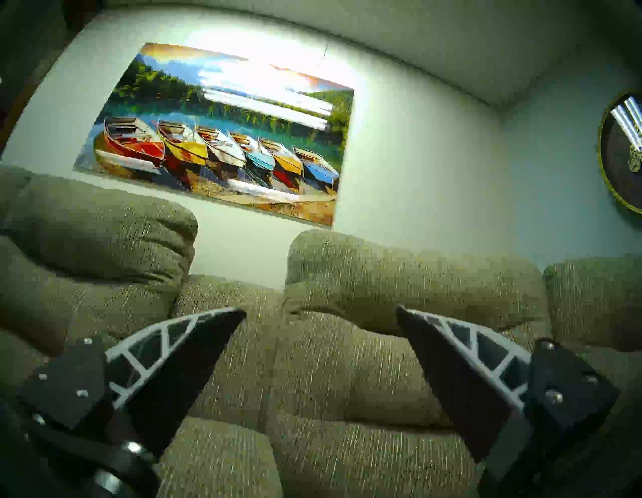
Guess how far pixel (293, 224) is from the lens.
Approximately 104.9 centimeters.
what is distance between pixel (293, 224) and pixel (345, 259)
Approximately 47.4 centimeters.
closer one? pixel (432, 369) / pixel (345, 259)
Pixel (432, 369).
